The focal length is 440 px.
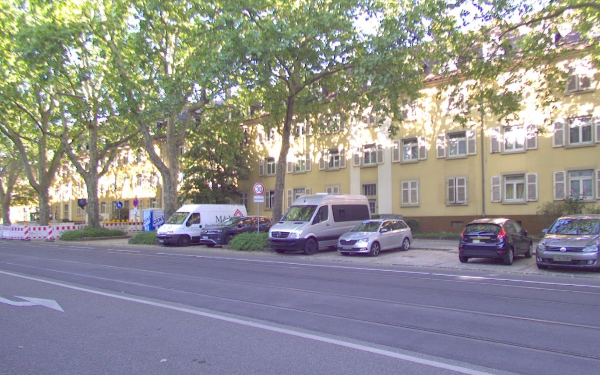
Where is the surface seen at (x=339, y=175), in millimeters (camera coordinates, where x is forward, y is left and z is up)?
(34030, -3118, 931)

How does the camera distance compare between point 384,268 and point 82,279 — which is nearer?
point 82,279

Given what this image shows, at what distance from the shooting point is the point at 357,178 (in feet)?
107

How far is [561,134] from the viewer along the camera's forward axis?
78.3ft

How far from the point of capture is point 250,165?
4081 centimetres

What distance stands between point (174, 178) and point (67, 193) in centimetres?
4529

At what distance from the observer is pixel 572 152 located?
2350 centimetres

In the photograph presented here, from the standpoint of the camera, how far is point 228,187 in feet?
133

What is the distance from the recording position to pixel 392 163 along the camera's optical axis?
101 feet

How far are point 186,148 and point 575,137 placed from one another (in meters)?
36.3

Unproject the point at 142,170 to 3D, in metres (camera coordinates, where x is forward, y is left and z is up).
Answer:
(52.48, 18.43, 1.94)

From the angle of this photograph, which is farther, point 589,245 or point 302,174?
point 302,174

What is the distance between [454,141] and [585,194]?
27.5 feet

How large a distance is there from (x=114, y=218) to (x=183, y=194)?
16681mm

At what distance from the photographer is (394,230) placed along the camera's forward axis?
18.6 m

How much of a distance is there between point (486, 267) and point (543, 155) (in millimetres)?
14536

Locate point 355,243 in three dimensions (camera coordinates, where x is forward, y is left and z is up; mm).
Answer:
(17083, -2199, -2145)

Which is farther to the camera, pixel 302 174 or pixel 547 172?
pixel 302 174

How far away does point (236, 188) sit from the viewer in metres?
41.1

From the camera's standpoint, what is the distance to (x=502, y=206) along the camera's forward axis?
2577cm

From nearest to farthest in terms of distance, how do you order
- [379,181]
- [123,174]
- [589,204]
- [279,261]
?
1. [279,261]
2. [589,204]
3. [379,181]
4. [123,174]

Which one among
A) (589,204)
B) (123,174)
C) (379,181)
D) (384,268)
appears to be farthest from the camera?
(123,174)

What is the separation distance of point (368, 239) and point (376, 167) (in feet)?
49.9
